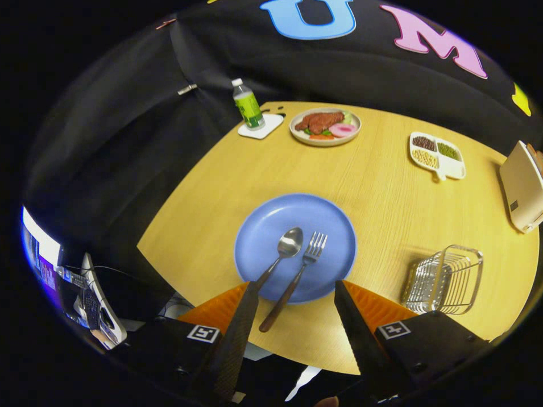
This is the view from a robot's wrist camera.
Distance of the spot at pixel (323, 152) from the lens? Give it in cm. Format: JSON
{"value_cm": 43.8}
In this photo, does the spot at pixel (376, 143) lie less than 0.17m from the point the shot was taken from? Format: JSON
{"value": false}
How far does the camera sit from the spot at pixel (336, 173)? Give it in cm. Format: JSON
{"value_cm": 38.4}
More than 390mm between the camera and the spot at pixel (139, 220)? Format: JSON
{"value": true}
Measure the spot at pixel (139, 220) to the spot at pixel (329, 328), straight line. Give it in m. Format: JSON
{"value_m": 0.992}
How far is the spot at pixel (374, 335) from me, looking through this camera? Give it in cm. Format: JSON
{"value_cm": 5.5}
